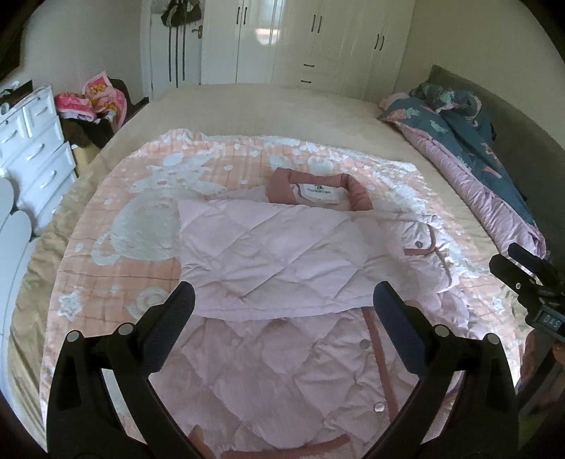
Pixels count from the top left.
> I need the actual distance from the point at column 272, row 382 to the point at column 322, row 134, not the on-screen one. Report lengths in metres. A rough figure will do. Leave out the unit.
0.80
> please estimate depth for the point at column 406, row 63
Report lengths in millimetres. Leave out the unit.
1809
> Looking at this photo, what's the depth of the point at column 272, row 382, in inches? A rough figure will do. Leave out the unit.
8
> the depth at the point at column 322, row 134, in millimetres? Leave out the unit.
777
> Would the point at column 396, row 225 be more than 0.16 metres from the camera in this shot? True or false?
True
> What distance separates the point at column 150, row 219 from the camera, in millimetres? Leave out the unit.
375
